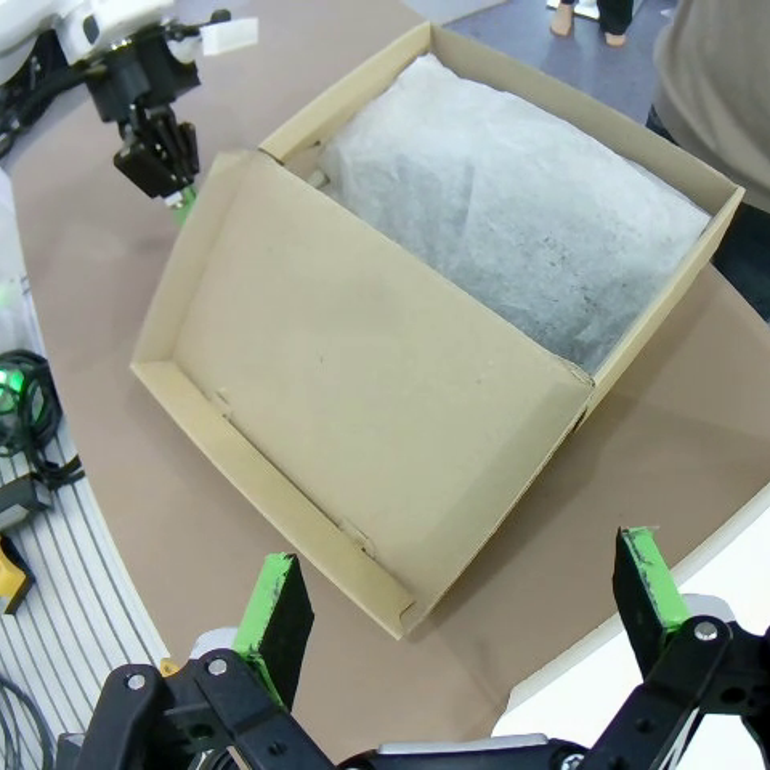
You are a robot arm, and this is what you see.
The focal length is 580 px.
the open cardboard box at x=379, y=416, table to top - 11.4 centimetres
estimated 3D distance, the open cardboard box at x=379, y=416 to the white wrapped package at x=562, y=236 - 19.2 centimetres
